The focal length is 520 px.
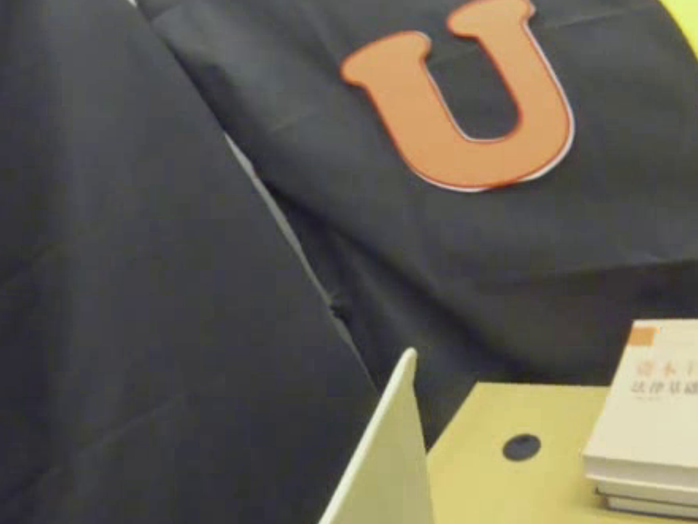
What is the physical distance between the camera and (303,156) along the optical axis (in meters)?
0.978

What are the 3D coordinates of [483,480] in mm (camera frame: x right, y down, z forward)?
(190, 320, 622)

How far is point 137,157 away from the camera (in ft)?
2.969

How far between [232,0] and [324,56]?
25.4cm

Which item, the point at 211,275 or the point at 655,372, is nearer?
the point at 655,372

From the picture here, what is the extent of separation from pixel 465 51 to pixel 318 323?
639 mm

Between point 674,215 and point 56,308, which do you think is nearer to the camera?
point 674,215

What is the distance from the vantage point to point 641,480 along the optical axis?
1.402 feet

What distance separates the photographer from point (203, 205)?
95.6 centimetres

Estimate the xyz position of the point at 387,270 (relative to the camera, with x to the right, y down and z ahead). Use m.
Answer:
(0.075, 0.017, 1.008)

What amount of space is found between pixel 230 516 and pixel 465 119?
918 millimetres

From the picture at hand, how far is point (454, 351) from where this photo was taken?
98.3 cm

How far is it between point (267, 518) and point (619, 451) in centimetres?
74.6

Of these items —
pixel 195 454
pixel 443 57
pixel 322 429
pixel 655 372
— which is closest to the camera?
pixel 655 372

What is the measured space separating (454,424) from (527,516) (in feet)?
0.854

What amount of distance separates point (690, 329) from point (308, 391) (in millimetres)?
706

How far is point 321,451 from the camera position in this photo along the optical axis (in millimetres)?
978

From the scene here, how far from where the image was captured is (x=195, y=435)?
86.7 centimetres

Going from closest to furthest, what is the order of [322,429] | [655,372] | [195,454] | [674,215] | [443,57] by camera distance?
[655,372] → [674,215] → [443,57] → [195,454] → [322,429]

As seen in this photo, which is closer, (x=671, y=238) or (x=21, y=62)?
(x=671, y=238)

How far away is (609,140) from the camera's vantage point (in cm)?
65.1

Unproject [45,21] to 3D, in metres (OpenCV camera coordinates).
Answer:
(-0.563, -0.615, 0.828)

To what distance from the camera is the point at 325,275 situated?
1074 mm
